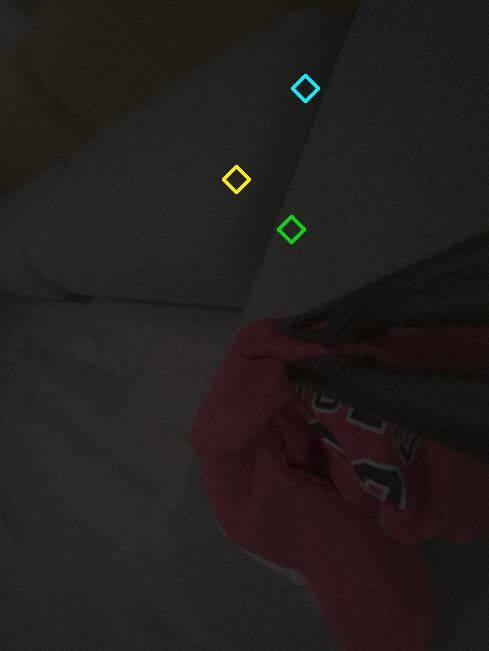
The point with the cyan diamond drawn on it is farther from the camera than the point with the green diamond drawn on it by 20.5 cm.
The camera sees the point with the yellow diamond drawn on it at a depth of 55.3 cm.
